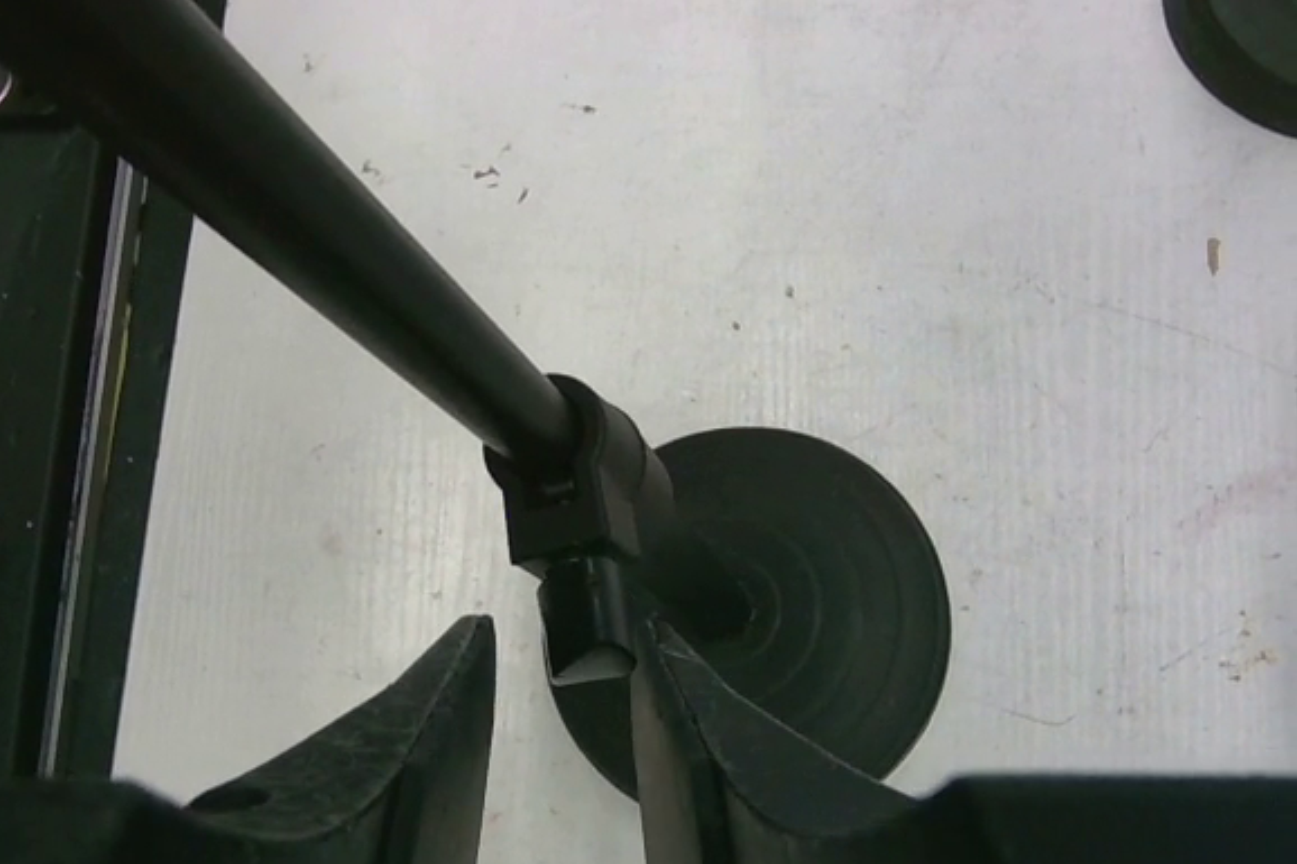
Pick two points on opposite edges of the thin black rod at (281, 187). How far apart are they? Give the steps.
Actual size ~ 1.1 cm
Endpoints: (236, 246), (319, 140)
Size in the image = sqrt((319 - 236)**2 + (246 - 140)**2) = 135 px
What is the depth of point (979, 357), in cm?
28.0
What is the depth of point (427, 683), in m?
0.11
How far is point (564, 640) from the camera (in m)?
0.12
